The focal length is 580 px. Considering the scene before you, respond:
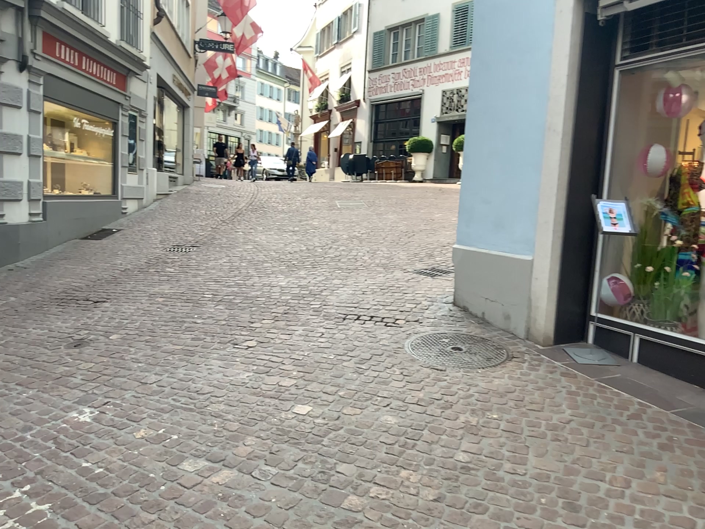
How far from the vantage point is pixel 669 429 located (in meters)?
2.98

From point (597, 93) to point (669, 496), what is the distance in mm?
2837

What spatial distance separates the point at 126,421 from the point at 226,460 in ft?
2.40

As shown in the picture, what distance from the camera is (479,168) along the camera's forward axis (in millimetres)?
4816

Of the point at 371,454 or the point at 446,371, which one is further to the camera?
the point at 446,371

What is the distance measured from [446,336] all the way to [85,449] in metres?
2.62

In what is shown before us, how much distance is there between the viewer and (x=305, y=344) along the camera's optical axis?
13.8ft

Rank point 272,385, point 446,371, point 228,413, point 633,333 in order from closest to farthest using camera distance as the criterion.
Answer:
point 228,413 → point 272,385 → point 446,371 → point 633,333

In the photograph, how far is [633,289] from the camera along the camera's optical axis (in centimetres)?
430

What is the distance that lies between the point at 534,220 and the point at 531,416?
5.90 feet

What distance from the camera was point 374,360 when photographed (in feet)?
12.7

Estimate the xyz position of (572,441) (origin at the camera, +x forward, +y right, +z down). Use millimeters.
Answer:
(2836, 1101, 857)

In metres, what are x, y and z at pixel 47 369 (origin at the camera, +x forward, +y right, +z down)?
(3.85, -1.98, 0.69)

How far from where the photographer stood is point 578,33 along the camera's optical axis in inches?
164

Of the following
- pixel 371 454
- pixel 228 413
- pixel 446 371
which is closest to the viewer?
pixel 371 454

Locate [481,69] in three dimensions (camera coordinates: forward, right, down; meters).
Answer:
(4.82, 1.12, -1.62)

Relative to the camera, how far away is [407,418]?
3.05 metres

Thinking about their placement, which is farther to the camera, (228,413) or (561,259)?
(561,259)

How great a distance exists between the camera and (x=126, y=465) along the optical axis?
8.61 ft

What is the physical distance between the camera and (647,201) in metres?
4.48

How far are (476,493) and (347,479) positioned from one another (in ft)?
1.77

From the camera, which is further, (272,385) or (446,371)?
(446,371)

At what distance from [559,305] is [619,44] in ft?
6.25
